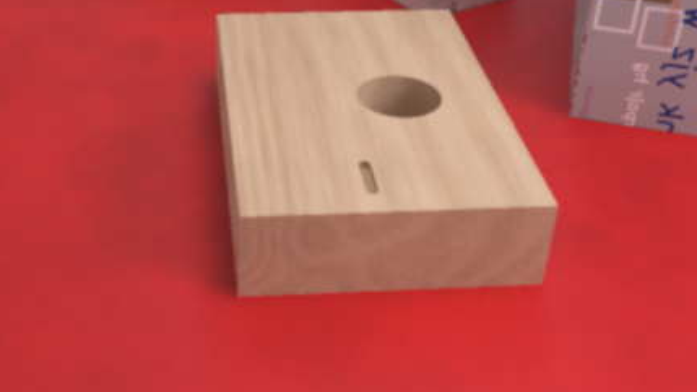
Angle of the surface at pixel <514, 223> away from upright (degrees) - 0°
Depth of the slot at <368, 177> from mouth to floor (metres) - 0.003m
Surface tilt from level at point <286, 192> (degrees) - 0°
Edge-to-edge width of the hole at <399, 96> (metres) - 0.032m
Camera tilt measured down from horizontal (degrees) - 35°
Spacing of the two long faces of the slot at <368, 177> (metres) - 0.004m
